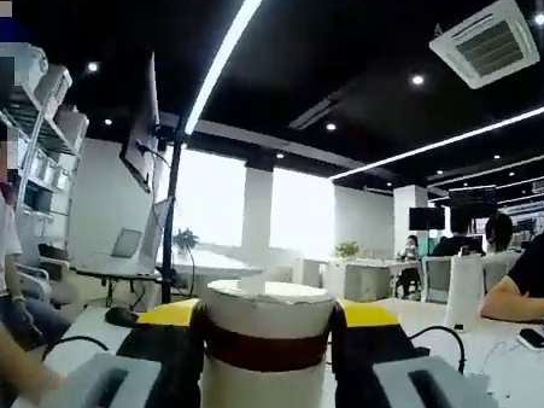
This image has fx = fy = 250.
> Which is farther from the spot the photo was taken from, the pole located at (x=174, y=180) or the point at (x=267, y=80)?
the point at (x=267, y=80)
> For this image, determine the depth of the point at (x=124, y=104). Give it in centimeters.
roughly 336.6 centimeters
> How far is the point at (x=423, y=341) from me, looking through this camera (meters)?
roughly 0.481 meters
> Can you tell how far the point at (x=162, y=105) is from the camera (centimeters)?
roughly 345.6 centimeters
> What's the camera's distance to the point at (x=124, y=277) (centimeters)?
roughly 63.0 centimeters
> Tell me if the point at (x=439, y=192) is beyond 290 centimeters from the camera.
yes
